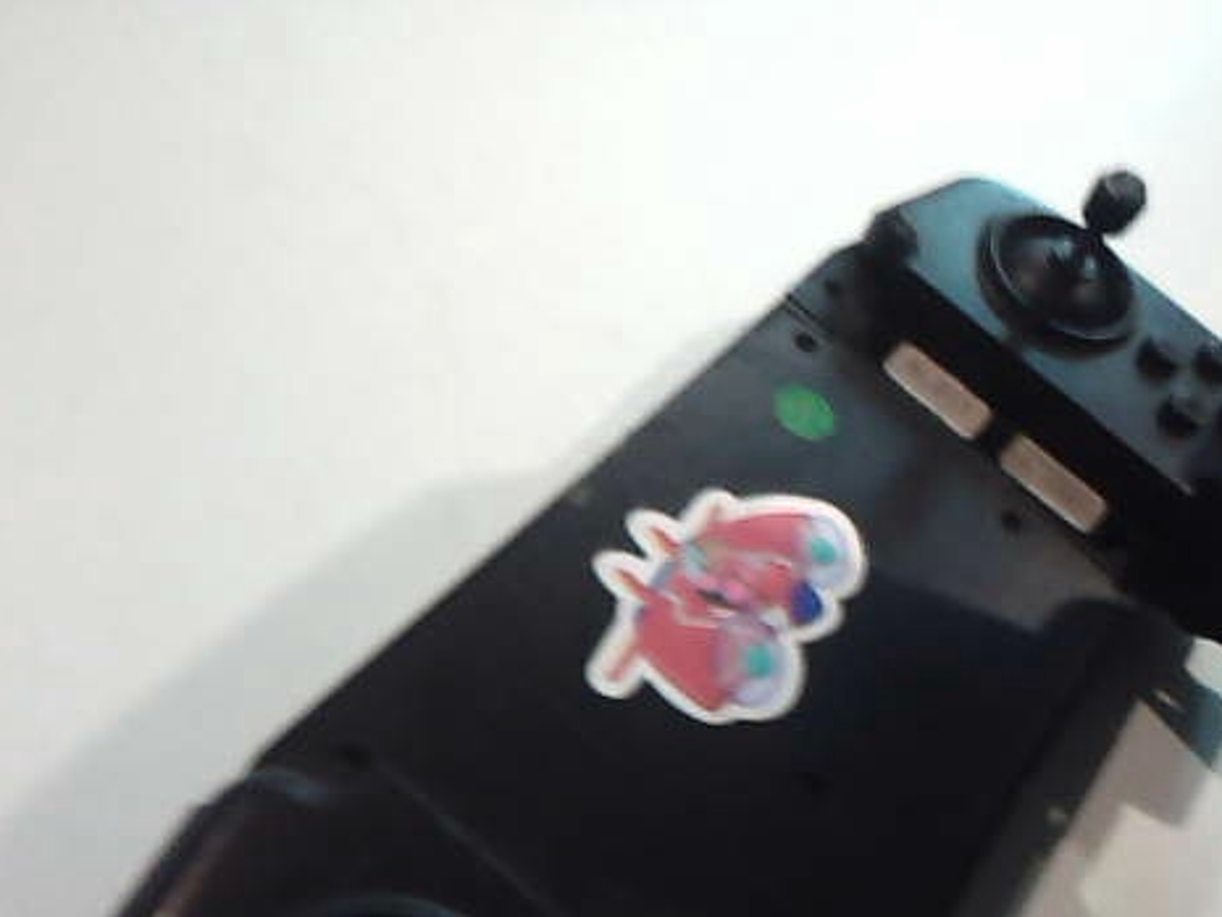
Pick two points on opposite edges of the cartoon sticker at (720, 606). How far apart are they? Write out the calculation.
True span ≈ 3.4 cm
Edges: (615, 598), (841, 616)
Span in pixels = √((841 − 615)² + (616 − 598)²) = 227 px
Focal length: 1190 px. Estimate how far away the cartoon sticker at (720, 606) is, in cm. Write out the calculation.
Depth = focal length × true span / span in pixels = 1190 × 3.4 / 227 = 17.8 cm
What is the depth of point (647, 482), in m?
0.177
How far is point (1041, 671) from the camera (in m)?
0.186
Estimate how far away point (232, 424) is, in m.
0.181
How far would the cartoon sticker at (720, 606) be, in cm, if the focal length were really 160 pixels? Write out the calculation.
Depth = focal length × true span / span in pixels = 160 × 3.4 / 227 = 2.4 cm
